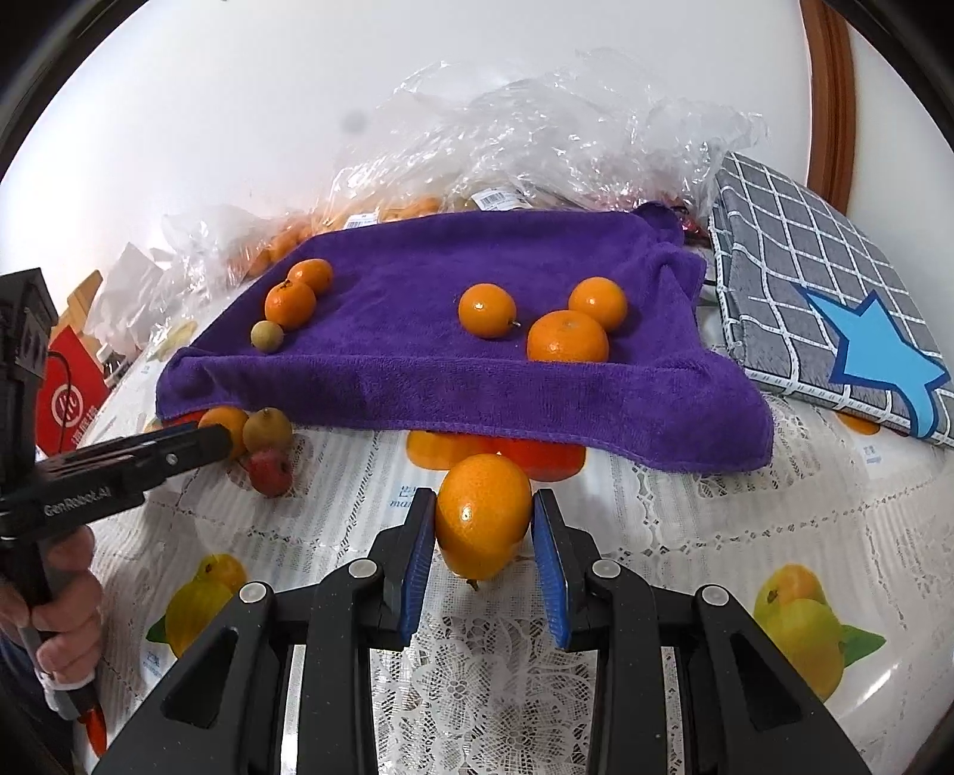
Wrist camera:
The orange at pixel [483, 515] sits 10.2 centimetres from the camera.
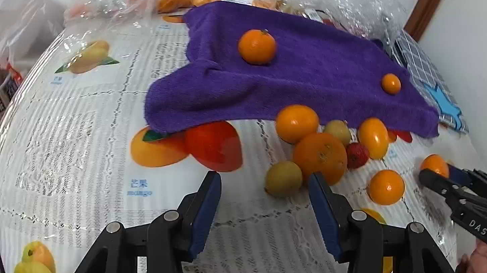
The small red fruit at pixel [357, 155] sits 16.1 centimetres from the camera.
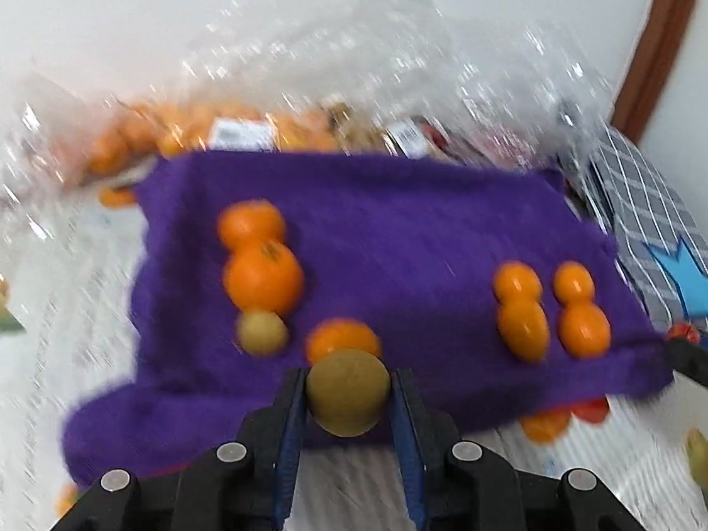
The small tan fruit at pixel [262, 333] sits 18.5 centimetres from the camera.
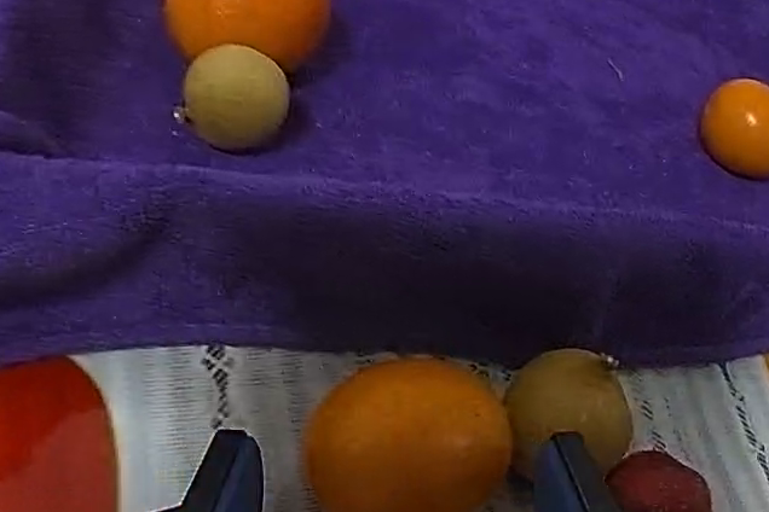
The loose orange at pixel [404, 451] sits 11.4 centimetres from the camera.
